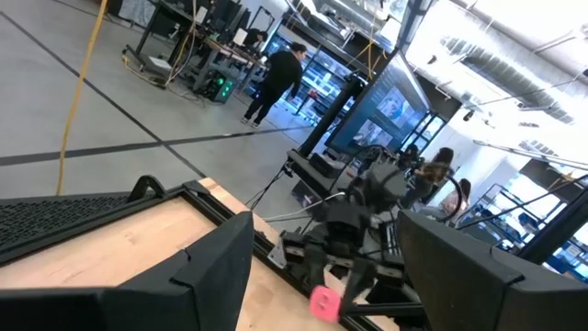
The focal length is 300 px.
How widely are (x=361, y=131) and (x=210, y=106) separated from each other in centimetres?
404.0

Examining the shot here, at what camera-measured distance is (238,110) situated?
215.53 inches

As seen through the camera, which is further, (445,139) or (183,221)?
(445,139)

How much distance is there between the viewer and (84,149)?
2.114 m

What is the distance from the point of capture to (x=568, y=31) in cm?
325.3

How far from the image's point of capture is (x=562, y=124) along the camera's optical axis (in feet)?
13.508

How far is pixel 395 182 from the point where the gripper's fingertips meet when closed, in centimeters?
37.6

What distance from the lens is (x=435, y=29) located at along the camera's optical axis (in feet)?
13.603

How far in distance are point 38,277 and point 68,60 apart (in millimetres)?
3629

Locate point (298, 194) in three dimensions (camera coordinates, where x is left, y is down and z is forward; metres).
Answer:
(-0.022, 0.317, 3.636)

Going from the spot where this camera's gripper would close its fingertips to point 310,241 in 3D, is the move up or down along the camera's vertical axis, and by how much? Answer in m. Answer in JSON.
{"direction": "down", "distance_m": 0.088}

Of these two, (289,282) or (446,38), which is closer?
(289,282)

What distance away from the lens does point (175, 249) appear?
618mm

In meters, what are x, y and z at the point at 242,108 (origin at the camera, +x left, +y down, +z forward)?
(1.049, -1.150, 5.758)

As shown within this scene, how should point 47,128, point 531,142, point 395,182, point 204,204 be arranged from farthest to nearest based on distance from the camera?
point 531,142 > point 47,128 > point 204,204 > point 395,182

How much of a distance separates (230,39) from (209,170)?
2.707m

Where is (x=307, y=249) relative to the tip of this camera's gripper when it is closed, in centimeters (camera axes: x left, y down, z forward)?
(-0.6, 9.9, 32.2)

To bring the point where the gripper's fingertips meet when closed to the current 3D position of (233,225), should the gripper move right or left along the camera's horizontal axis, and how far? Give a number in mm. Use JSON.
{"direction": "left", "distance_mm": 29}

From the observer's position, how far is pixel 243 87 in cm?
579.5

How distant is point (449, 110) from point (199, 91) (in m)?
4.325

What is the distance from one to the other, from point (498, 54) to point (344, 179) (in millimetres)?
3847

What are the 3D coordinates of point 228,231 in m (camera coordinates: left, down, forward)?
(0.020, 0.018, 0.087)

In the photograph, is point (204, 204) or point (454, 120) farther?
point (454, 120)

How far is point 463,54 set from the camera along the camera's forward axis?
4037mm

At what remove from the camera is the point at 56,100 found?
239.6cm

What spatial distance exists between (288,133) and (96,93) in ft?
11.080

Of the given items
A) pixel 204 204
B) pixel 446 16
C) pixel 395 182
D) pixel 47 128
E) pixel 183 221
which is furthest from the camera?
pixel 446 16
